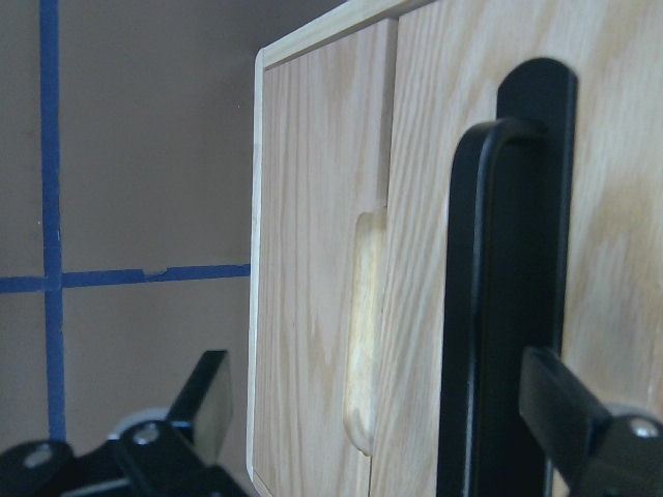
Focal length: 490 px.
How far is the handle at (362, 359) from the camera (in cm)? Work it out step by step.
Real size ~ 12.7 cm
Opposite edges: (357, 448), (372, 212)
Apparent size = sqrt((372 - 357)**2 + (448 - 212)**2) = 236 px
Distance = focal length * real size / apparent size = 490 * 12.7 / 236 = 26.4 cm
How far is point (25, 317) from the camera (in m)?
0.307
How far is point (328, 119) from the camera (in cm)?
27.5
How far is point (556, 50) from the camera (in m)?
0.160
